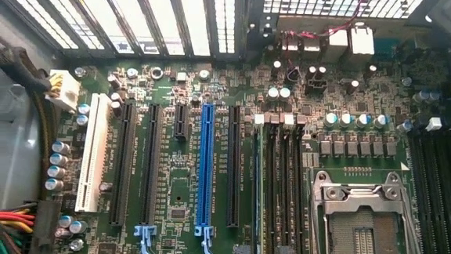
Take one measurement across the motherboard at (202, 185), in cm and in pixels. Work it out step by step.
Real size ≈ 27.3 cm
Edges: (50, 186), (416, 185)
Size in the image = √((416 − 50)² + (186 − 185)²) = 366 px
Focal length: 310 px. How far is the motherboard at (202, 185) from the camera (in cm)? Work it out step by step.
Depth = focal length × real size / size in the image = 310 × 27.3 / 366 = 23.1 cm
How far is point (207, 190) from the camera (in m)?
0.225
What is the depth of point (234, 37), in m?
0.227
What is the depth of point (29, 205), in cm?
19.6
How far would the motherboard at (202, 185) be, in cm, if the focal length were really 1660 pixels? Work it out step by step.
Depth = focal length × real size / size in the image = 1660 × 27.3 / 366 = 123.8 cm
